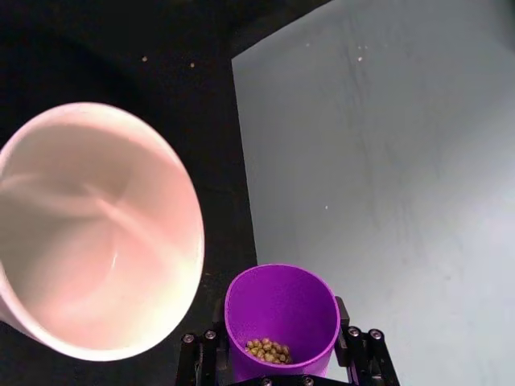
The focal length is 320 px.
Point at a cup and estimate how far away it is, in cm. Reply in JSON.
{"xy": [102, 229], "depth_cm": 22.6}
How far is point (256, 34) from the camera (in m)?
0.747
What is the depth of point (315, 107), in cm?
75.8
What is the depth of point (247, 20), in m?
0.744
